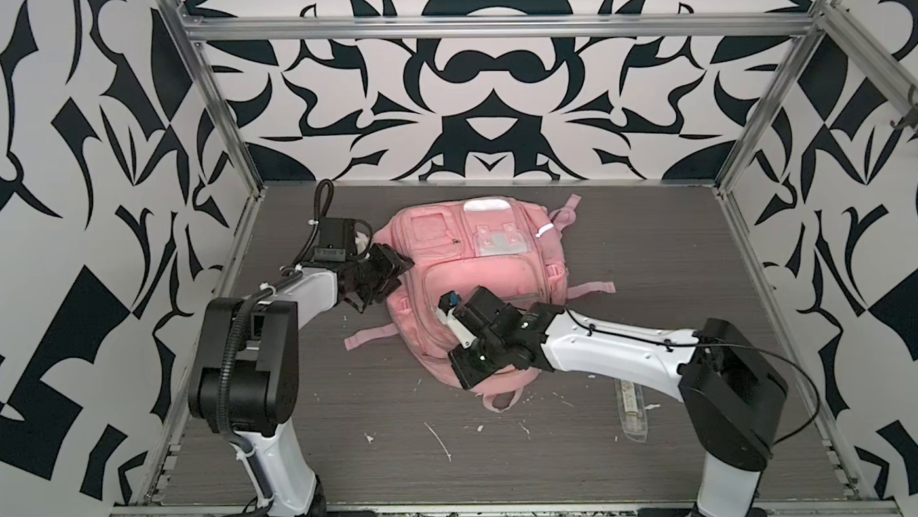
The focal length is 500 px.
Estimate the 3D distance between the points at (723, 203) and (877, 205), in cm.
43.9
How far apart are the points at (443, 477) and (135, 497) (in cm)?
52.0
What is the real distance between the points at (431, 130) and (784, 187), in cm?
78.4
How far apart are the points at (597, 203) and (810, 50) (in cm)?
51.7
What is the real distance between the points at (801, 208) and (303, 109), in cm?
108.4
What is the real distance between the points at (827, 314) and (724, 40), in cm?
57.1
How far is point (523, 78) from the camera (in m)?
1.074
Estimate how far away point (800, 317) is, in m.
1.025
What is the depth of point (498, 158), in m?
1.238
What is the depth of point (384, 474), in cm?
81.9
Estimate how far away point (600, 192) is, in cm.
124.2
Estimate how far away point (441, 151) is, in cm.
122.9
